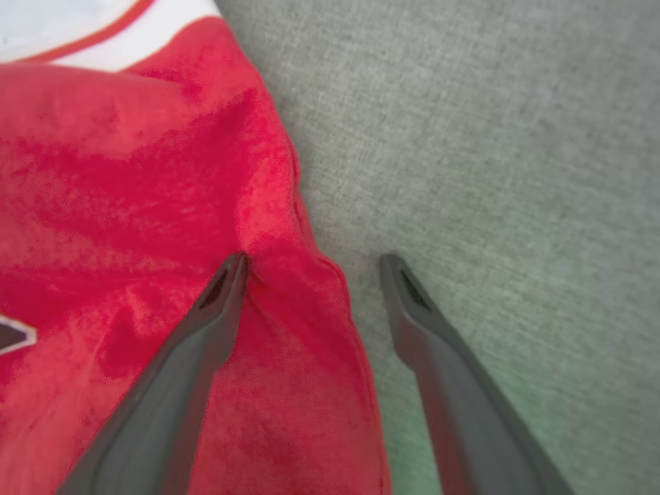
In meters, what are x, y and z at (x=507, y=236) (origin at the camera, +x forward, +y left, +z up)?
(0.088, -0.045, 0.003)

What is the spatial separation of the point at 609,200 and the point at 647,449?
0.226 ft

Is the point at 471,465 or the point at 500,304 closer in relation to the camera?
the point at 471,465

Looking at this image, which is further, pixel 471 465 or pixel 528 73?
pixel 528 73

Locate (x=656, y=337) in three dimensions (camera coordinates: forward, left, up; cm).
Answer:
(8.8, -8.5, -2.3)

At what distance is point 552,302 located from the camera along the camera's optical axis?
0.290 feet

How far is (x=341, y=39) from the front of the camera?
3.36 inches

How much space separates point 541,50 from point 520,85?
0.40 inches

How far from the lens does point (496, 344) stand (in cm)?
9.1

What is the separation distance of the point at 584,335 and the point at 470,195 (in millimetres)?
46

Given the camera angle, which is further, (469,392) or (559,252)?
(559,252)

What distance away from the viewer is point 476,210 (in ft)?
0.289

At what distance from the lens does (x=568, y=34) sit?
3.27 inches

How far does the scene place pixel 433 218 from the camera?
9.1 centimetres

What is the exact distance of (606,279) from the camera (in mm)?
87

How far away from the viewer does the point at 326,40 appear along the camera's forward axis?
3.39 inches

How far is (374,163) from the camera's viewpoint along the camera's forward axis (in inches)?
3.59

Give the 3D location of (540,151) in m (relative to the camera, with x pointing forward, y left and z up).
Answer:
(0.085, -0.052, 0.024)

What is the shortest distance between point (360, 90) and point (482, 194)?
1.63 inches

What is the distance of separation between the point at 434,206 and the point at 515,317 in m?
0.036

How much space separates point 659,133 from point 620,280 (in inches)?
1.50
